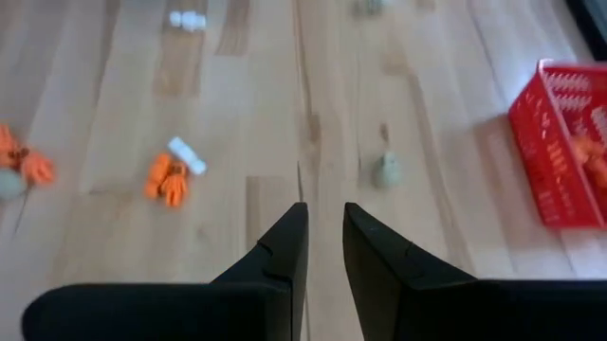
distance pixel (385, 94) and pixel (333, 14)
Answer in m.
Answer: 0.114 m or so.
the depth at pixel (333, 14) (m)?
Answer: 0.343 m from the camera.
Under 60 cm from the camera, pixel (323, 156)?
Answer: Yes.
